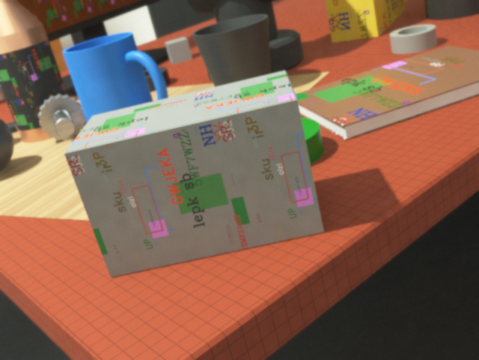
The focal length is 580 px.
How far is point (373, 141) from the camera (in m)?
0.432
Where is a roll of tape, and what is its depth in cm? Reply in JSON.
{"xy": [413, 40], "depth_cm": 62.7}
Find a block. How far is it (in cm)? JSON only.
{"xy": [178, 50], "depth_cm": 89.6}
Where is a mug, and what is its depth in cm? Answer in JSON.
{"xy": [112, 74], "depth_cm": 52.7}
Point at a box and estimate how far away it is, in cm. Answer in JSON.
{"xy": [197, 175], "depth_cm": 31.2}
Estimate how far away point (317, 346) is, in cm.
144.4
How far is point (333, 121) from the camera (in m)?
0.456
